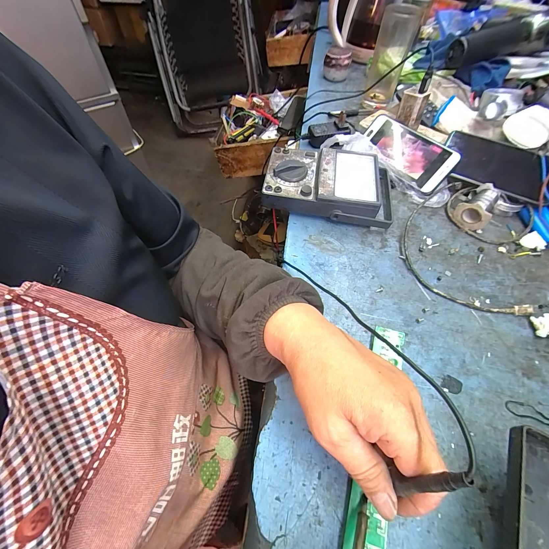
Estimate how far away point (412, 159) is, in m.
0.424
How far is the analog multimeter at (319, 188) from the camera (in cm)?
40.3
